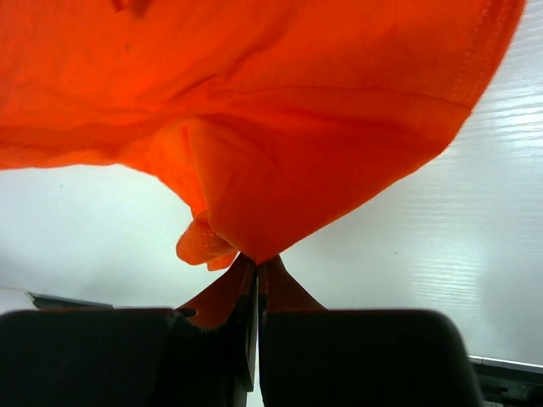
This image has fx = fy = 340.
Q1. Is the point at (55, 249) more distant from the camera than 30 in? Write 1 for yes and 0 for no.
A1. 0

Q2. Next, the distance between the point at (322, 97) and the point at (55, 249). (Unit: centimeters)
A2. 39.9 cm

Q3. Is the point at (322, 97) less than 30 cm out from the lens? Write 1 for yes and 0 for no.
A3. 1

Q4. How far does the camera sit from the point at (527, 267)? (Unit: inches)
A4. 8.3 in

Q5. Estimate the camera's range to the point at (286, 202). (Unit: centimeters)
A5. 20.6 cm

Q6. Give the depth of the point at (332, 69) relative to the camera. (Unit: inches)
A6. 7.1 in

